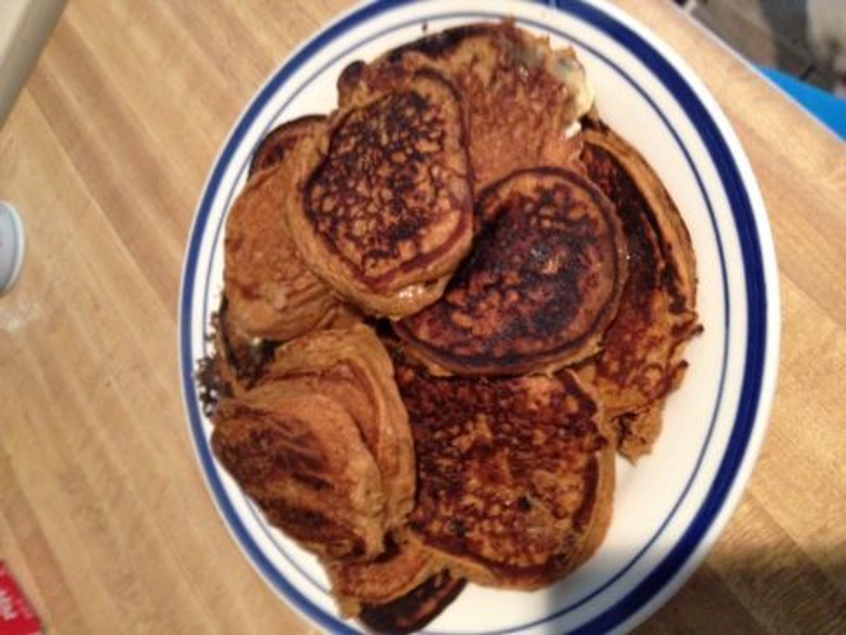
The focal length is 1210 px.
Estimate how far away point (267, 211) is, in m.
0.514
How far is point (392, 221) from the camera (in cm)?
44.7
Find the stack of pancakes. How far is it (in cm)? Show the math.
Position in the image: (448, 320)
Opposite edges: (385, 628), (505, 23)
Size in the image = sqrt((505 - 385)**2 + (628 - 23)**2) = 617 px
Actual size ~ 23.2 cm
Distance from the camera = focal length * actual size / size in the image = 1210 * 23.2 / 617 = 45.5 cm
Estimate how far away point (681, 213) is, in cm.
42.8
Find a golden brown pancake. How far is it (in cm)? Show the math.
Position in the image: (644, 294)
Opposite edges: (624, 141), (644, 451)
Size in the image = sqrt((644 - 624)**2 + (451 - 141)**2) = 311 px
Actual size ~ 11.1 cm
Distance from the camera = focal length * actual size / size in the image = 1210 * 11.1 / 311 = 43.2 cm
